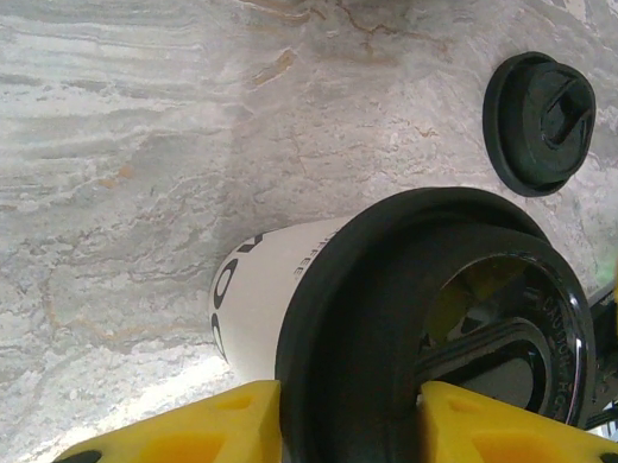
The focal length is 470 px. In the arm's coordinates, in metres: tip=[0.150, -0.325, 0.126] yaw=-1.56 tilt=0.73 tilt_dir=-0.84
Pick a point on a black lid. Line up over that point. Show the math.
Black lid: pixel (538, 119)
Spot straight below the gripper: (348, 407)
Error right in the picture ≈ 0.193 m
Error up in the picture ≈ 0.103 m
Picture right, in the arm's axes = (cos(yaw), sin(yaw)) = (cos(-1.56), sin(-1.56)) = (0.011, -1.000)
Picture up, in the arm's axes = (-sin(yaw), cos(yaw)) = (1.000, 0.011)
Move = error right × picture right + error up × picture up = 0.193 × (0.011, -1.000) + 0.103 × (1.000, 0.011) = (0.105, -0.192) m
Target = tip + move = (0.150, -0.325) + (0.105, -0.192) = (0.255, -0.517) m
Distance to move = √(0.105² + (-0.192)²) = 0.219 m
Already lined up (within 0.02 m)? 0.219 ≥ 0.02, so no
